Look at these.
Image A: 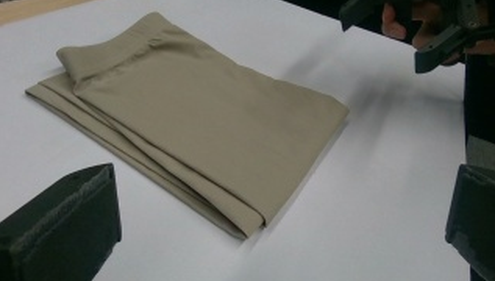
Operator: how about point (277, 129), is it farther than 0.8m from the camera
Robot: no
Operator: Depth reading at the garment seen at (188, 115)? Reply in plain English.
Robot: Estimated at 0.304m.
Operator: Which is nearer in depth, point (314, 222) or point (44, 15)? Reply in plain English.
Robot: Point (314, 222) is the nearer one.
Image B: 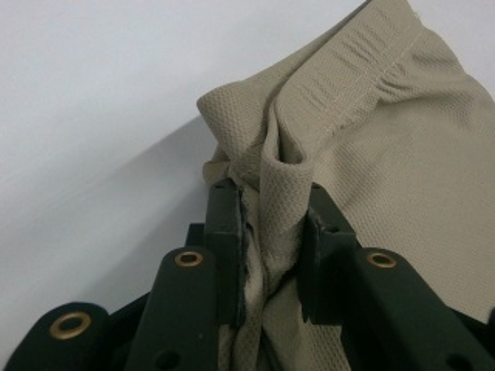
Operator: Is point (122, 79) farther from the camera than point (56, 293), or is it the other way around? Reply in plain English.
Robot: I'd go with point (122, 79).
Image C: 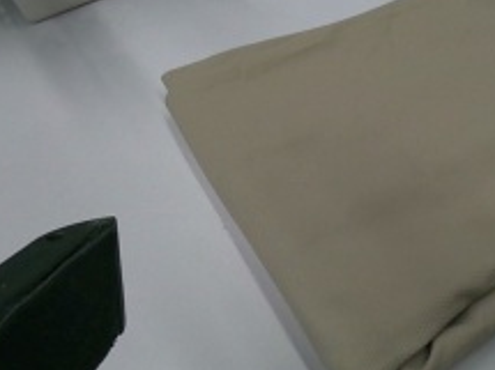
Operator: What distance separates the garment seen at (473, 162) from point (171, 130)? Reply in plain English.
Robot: The distance is about 0.146m.
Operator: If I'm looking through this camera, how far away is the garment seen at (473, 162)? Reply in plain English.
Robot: It's roughly 0.197m from the lens.
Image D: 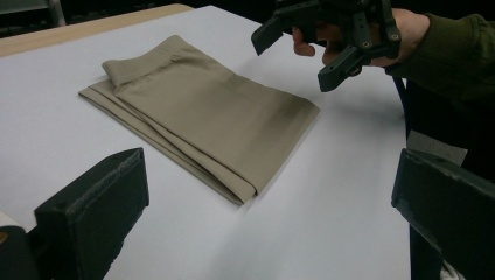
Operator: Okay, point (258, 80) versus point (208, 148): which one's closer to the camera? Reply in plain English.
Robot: That's point (208, 148).
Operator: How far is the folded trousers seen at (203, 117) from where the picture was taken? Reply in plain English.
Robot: It's 0.296m away.
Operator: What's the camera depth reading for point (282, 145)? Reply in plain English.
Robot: Depth: 0.291m.
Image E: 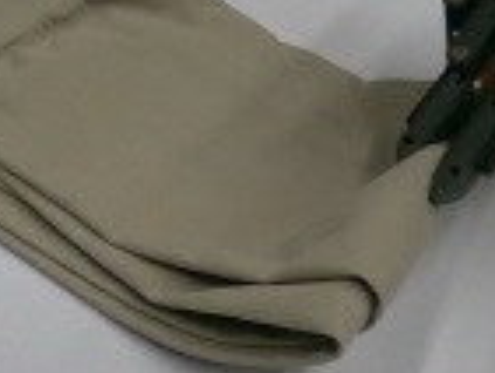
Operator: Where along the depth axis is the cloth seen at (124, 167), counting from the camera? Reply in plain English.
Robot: Close to 0.288m.
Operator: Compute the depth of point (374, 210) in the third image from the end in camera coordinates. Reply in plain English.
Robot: Roughly 0.193m from the viewpoint.
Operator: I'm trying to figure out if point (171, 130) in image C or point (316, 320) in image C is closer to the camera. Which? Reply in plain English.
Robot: Point (316, 320) in image C is closest.
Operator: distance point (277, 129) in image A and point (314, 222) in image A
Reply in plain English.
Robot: Roughly 0.098m in a straight line.
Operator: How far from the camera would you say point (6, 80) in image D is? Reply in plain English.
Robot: Depth: 0.289m.
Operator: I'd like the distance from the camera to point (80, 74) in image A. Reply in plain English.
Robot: About 0.302m from the camera.
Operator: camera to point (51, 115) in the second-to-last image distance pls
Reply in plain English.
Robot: Approximately 0.264m.
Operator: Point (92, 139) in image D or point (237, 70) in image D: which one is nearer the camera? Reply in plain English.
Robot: Going with point (92, 139) in image D.
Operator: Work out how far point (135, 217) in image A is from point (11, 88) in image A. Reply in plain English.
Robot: Best guess: 0.183m.
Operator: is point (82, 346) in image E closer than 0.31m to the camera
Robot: yes
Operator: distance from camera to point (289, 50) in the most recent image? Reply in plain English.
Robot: About 0.365m from the camera.
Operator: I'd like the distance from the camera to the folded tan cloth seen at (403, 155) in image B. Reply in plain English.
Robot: I'd say 0.127m.
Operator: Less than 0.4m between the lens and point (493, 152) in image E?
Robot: yes
